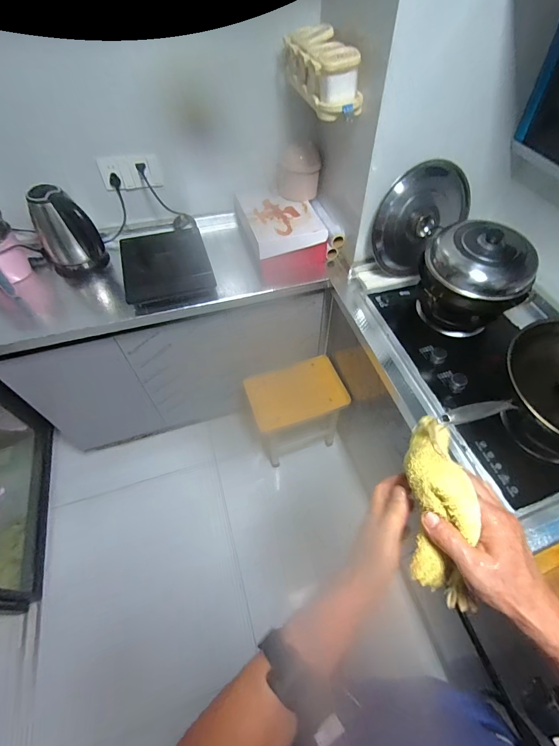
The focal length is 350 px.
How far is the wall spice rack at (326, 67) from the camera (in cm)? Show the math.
Edges: (322, 23), (322, 121)
Physical size ≈ 24.4 cm
Size in pixels = 121 - 23 = 98 px
Distance = focal length * physical size / size in pixels = 350 * 24.4 / 98 = 87.1 cm
